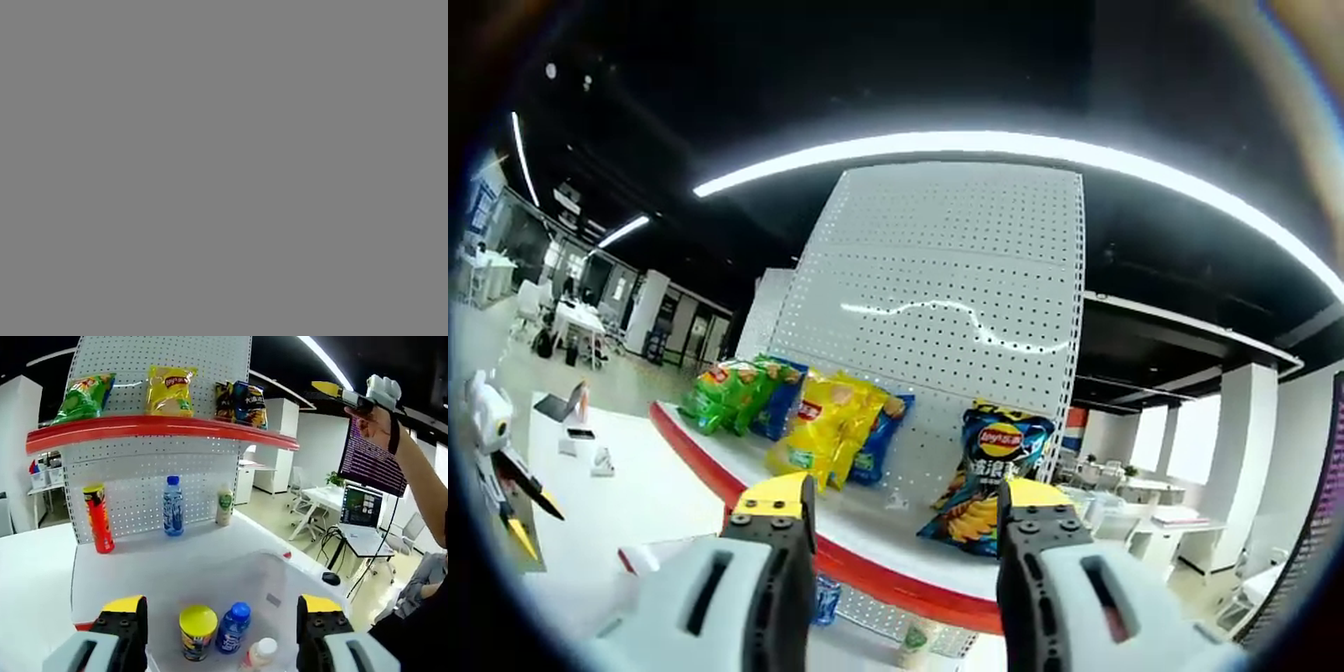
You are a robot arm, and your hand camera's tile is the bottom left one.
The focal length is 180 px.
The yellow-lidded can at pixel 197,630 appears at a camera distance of 247 mm.
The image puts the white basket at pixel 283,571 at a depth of 429 mm.
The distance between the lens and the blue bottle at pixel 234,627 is 297 mm.
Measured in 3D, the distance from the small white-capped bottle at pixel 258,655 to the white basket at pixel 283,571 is 236 mm.
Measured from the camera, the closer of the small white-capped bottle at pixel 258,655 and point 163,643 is the small white-capped bottle at pixel 258,655.
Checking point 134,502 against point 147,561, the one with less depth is point 147,561.
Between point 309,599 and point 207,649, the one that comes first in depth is point 309,599.
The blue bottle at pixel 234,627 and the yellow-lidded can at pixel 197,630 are 88 mm apart.
